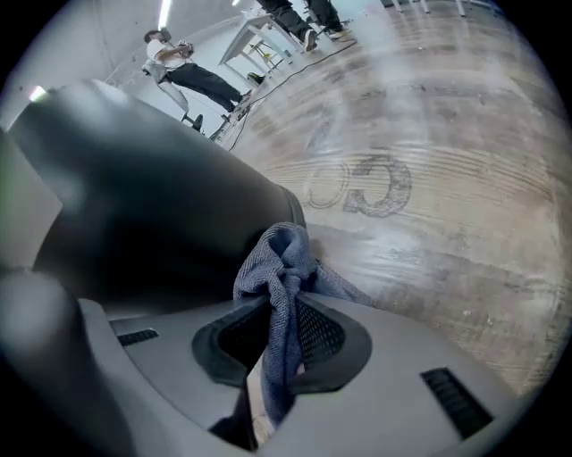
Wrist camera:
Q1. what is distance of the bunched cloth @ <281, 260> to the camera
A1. 0.107 meters.

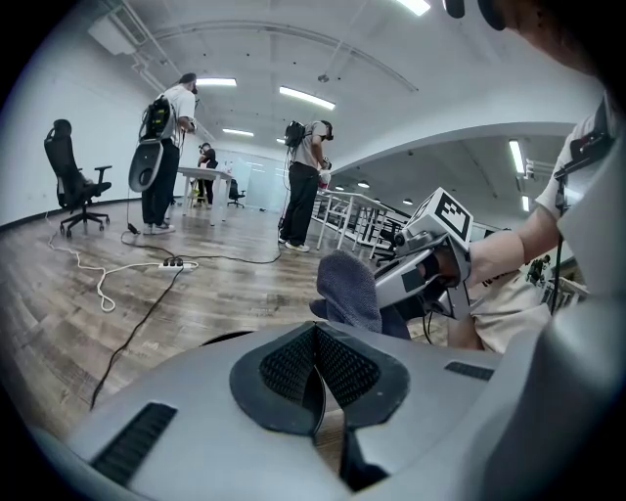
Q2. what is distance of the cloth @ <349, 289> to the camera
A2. 0.150 meters.

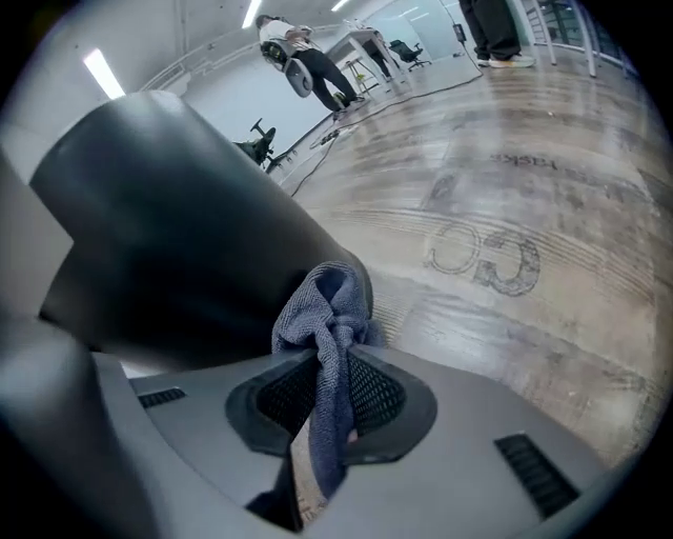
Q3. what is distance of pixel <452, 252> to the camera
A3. 0.138 meters.

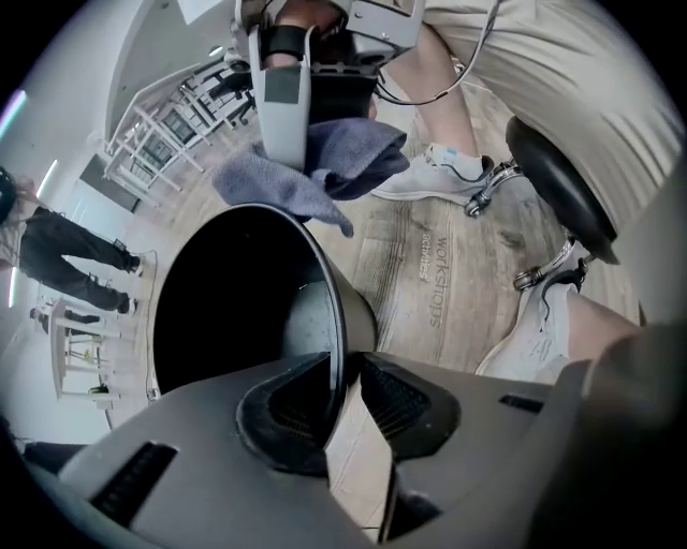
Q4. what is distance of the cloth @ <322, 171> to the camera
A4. 0.102 meters.

